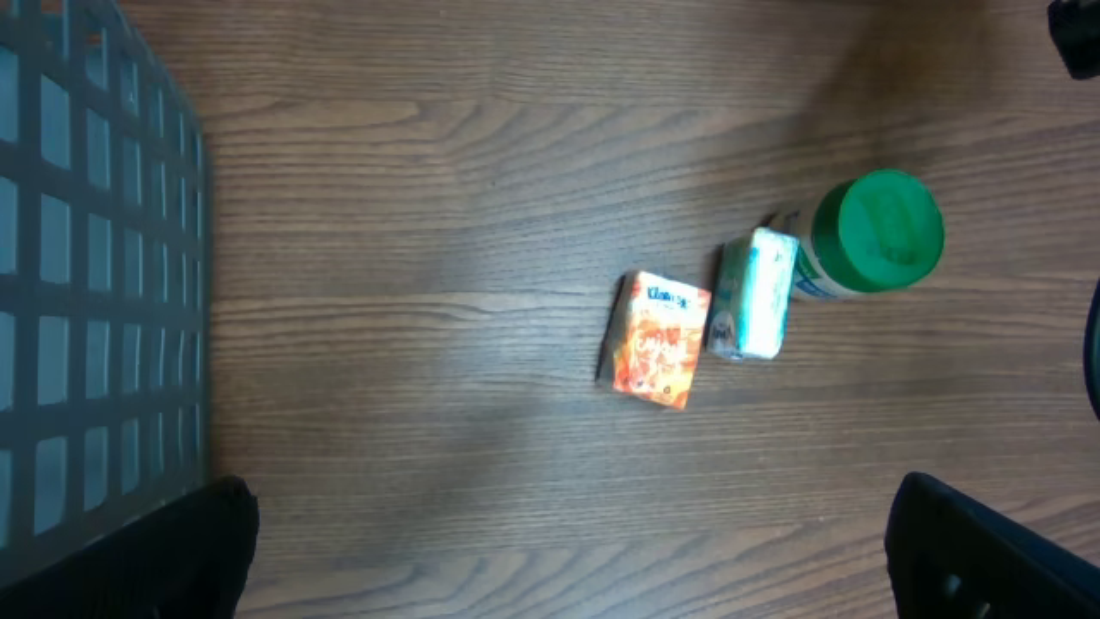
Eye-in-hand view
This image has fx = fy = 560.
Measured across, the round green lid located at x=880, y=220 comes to 7 centimetres.
